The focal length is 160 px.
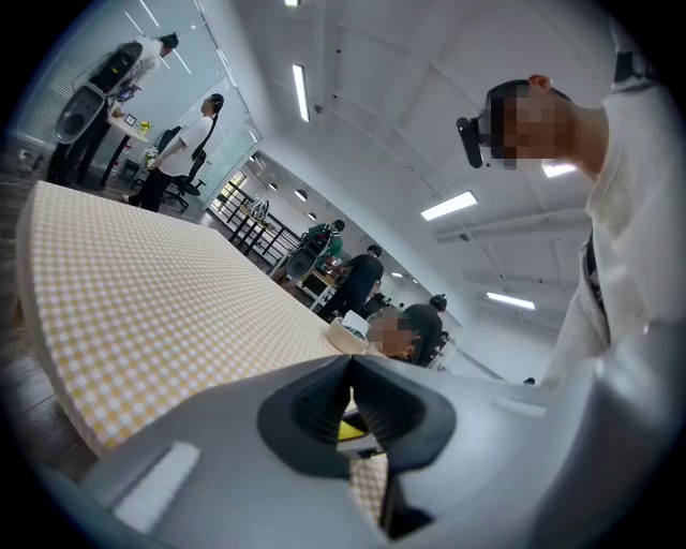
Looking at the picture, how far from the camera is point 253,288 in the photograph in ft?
1.839

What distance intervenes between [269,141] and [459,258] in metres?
6.057

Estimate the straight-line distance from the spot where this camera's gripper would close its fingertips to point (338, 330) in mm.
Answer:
558

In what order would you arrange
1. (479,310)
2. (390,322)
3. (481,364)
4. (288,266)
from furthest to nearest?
(479,310), (481,364), (288,266), (390,322)

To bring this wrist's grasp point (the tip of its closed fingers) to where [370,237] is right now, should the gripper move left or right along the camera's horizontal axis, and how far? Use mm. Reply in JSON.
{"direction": "right", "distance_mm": 580}

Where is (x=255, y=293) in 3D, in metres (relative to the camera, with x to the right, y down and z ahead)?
(-0.336, 0.072, 0.544)

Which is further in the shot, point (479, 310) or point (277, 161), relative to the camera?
point (479, 310)

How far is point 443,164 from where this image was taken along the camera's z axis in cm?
230.1

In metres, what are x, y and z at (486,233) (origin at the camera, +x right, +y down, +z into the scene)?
(2.814, -0.821, 2.615)

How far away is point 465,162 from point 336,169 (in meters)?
2.845

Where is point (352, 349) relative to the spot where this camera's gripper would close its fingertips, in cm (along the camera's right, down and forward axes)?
(1.3, 26.2, 52.6)

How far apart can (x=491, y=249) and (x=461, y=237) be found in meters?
1.203

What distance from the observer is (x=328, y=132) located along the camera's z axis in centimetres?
335.1

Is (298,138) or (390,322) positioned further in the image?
(298,138)

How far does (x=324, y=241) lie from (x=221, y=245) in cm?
152.7

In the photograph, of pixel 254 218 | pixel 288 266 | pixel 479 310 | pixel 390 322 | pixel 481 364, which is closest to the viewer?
pixel 390 322

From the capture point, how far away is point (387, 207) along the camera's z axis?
3841mm

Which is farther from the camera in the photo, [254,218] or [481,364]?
[481,364]

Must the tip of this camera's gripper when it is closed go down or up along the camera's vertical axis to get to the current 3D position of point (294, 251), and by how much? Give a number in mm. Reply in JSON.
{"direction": "up", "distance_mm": 350}

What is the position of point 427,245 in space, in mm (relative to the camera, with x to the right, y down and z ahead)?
(2189, -785, 4104)

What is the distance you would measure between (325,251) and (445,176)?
2636 mm

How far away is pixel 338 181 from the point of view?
3.636m

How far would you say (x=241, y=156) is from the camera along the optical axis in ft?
9.858

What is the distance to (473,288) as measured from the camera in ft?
14.260

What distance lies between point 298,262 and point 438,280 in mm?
3950

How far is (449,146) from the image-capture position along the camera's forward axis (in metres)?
1.933

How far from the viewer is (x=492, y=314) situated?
3.819 metres
